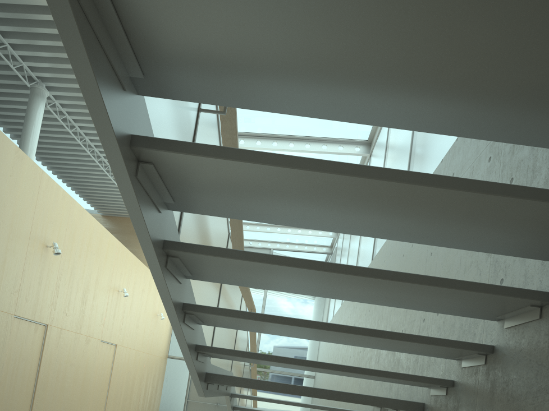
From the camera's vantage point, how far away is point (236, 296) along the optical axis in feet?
14.8

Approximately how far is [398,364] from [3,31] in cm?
609

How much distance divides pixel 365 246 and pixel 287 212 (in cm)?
624

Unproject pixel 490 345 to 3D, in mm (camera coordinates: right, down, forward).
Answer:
(1034, 648, 2184)

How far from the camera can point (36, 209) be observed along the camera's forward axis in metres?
6.92

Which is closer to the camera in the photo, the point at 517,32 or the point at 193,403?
the point at 517,32

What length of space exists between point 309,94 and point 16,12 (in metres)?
5.87

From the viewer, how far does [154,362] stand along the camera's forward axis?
42.7ft

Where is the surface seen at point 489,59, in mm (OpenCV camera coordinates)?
(478, -310, 1195)

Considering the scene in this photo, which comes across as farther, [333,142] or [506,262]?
[333,142]

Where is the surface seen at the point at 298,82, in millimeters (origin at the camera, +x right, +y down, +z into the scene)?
(62, -302, 1373)

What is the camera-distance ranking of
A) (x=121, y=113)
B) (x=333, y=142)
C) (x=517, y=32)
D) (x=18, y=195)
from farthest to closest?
(x=333, y=142) > (x=18, y=195) > (x=121, y=113) > (x=517, y=32)

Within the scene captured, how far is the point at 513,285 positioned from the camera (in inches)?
84.7

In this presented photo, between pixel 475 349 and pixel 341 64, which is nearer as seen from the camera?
pixel 341 64

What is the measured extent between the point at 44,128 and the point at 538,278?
8.47m

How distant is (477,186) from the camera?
56.2 inches

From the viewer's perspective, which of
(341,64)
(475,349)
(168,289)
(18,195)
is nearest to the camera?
(341,64)

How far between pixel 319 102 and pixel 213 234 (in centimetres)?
175

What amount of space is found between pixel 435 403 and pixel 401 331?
4.29 feet

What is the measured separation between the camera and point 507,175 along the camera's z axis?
2544 millimetres

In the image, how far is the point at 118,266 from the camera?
10032 millimetres

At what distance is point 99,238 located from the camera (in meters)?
9.02

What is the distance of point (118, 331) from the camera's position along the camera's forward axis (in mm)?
10158
